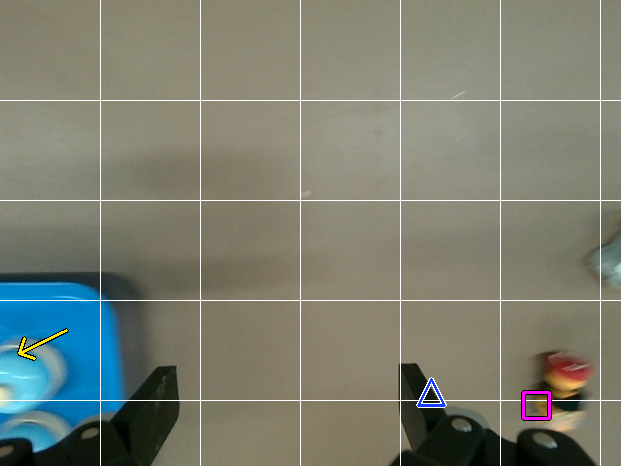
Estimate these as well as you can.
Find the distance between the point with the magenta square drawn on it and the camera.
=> The camera sees the point with the magenta square drawn on it at a depth of 40.5 cm.
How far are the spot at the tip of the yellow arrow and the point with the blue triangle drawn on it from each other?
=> In the real scene, the spot at the tip of the yellow arrow and the point with the blue triangle drawn on it are separated by 37.2 cm, point to point.
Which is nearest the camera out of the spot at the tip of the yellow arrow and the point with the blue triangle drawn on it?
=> Between the spot at the tip of the yellow arrow and the point with the blue triangle drawn on it, the lens is nearest to the point with the blue triangle drawn on it.
